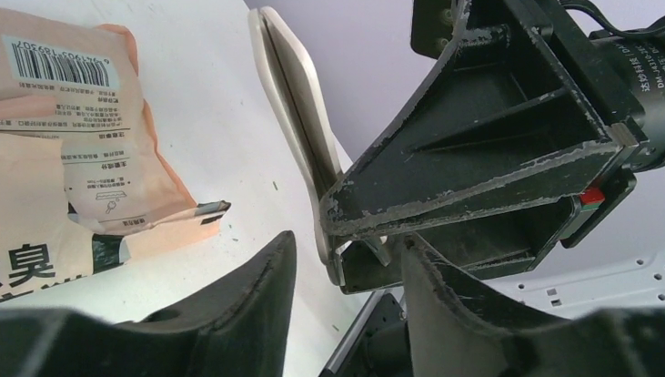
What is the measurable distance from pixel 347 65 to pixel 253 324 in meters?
0.627

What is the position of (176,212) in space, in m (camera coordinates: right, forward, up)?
(-0.136, 0.349, -0.021)

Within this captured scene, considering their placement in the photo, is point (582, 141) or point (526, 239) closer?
point (582, 141)

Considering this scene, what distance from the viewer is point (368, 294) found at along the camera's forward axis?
0.510m

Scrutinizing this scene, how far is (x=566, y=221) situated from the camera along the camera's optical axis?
13.0 cm

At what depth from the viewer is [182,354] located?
0.168 feet

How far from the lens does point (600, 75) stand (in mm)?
120

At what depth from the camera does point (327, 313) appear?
43.8 centimetres

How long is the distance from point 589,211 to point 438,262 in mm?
64

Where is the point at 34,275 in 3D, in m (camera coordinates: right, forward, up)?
(-0.183, 0.247, -0.054)

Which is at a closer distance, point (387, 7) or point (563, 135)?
point (563, 135)

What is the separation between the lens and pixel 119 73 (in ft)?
1.116

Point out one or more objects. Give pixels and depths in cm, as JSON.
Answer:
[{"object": "peach bag", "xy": [46, 137], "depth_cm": 28.6}, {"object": "clip", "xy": [297, 110], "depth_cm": 9.9}]

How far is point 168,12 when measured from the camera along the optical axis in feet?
1.634

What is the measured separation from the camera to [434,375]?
8.8cm

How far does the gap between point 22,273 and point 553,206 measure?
0.291 metres

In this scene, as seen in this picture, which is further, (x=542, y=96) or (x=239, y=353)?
(x=542, y=96)

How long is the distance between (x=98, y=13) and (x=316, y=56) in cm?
34.5
